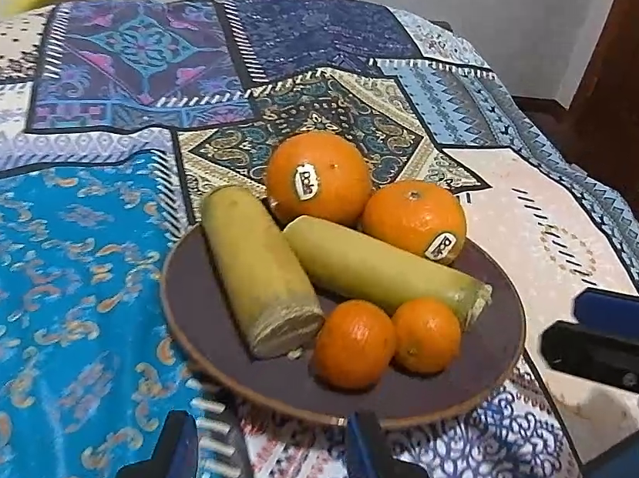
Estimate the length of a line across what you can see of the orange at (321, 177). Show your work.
Real size ≈ 6.2 cm
Edges: (266, 175), (370, 180)
Size in pixels = sqrt((370 - 266)^2 + (180 - 175)^2) = 104 px
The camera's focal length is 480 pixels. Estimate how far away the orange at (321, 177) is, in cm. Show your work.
Depth = focal length * real size / size in pixels = 480 * 6.2 / 104 = 28.6 cm
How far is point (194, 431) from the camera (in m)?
0.113
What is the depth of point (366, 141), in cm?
38.3
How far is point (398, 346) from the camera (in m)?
0.204
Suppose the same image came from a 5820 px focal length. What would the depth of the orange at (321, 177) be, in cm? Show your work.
Depth = focal length * real size / size in pixels = 5820 * 6.2 / 104 = 347.0 cm
